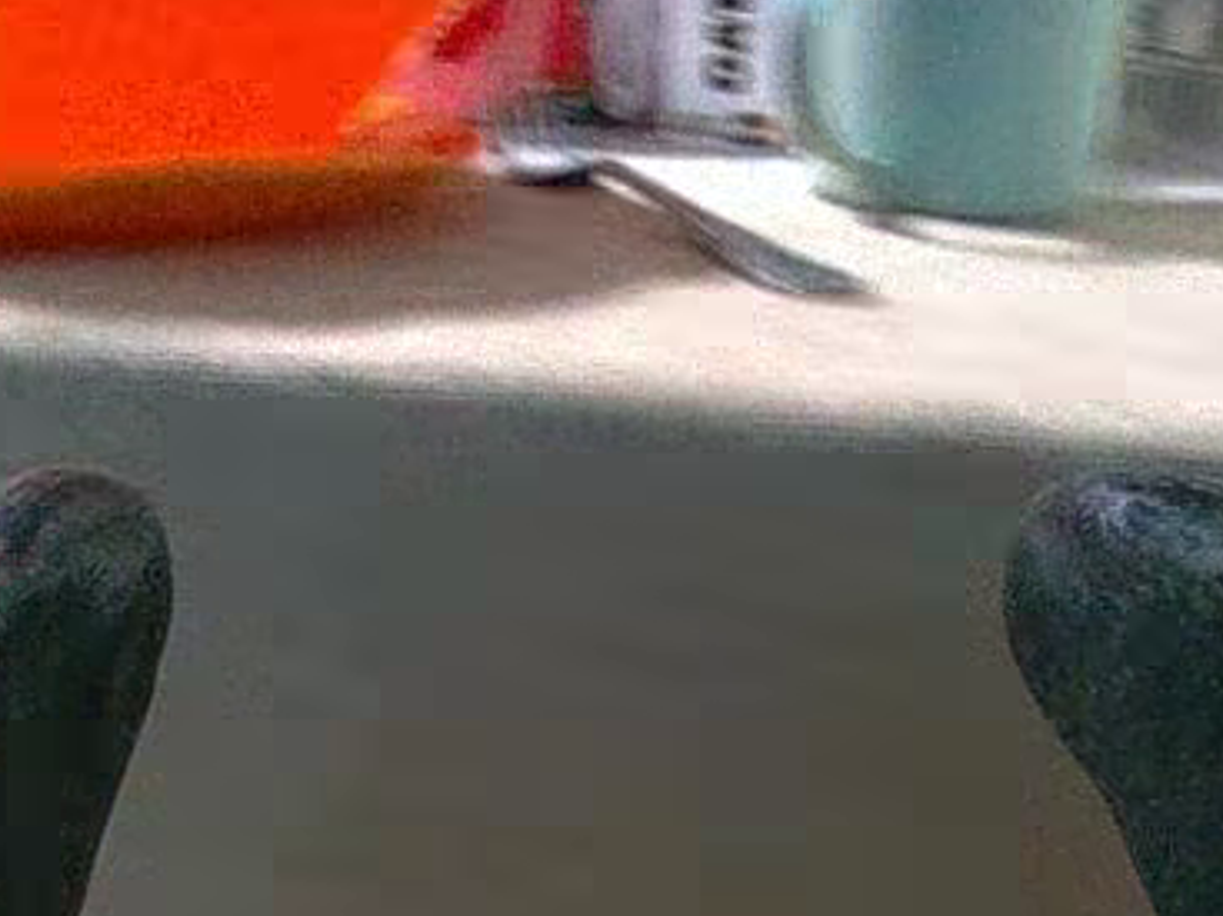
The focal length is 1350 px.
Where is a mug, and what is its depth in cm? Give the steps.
Position in the image: (968, 41)
Opposite edges: (775, 14), (1121, 68)
Size in the image = √((1121 − 775)² + (68 − 14)²) = 350 px
Physical size ≈ 9.0 cm
Depth = focal length × physical size ÷ size in the image = 1350 × 9.0 ÷ 350 = 34.7 cm
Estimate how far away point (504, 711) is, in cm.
21.1
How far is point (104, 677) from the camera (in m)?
0.09
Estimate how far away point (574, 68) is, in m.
0.51
